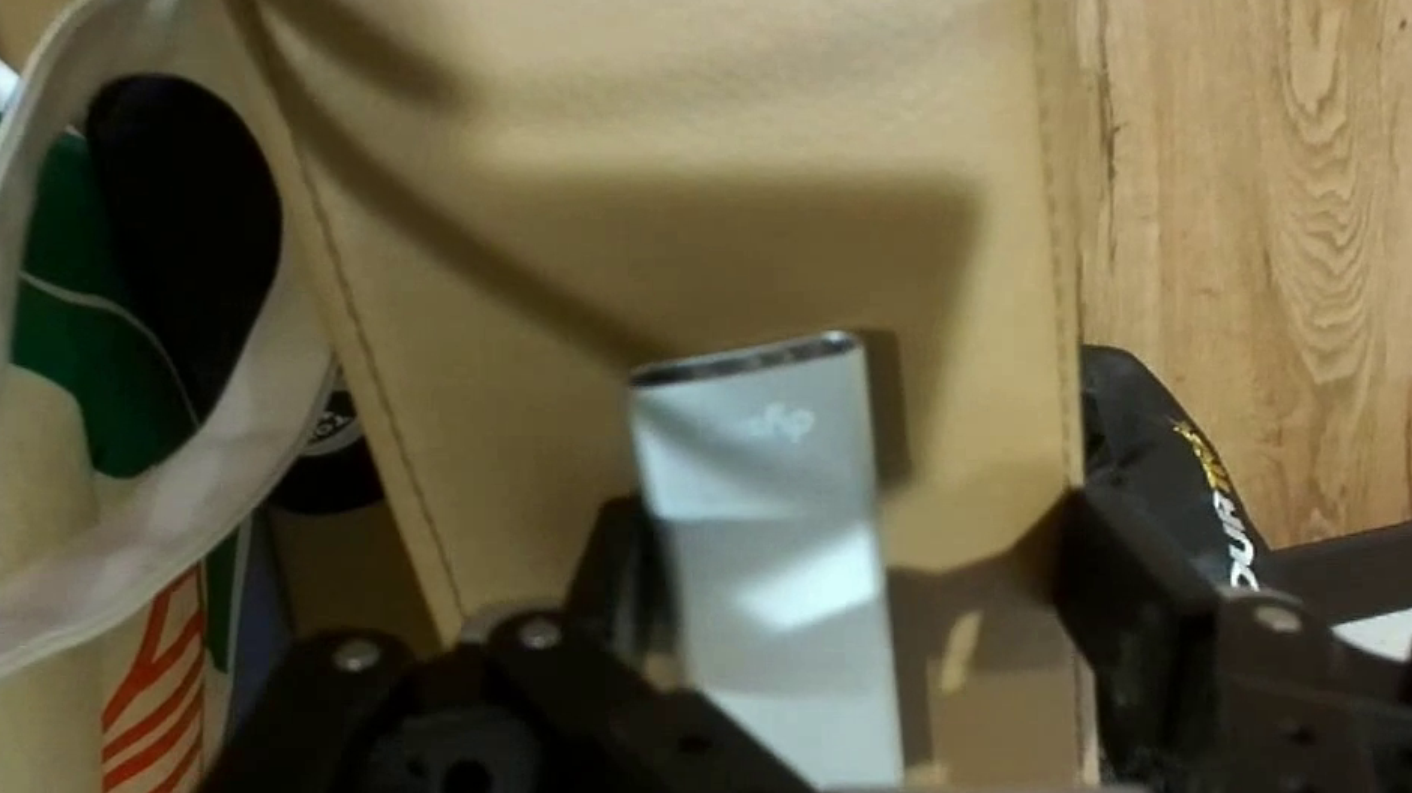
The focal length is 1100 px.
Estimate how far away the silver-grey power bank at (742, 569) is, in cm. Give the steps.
Real size: about 3.0 cm
Edges: (668, 576), (880, 557)
Size in the image = sqrt((880 - 668)^2 + (576 - 557)^2) = 213 px
Distance = focal length * real size / size in the image = 1100 * 3.0 / 213 = 15.5 cm
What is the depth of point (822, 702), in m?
0.163
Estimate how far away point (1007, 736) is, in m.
0.176
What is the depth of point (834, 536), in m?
0.152
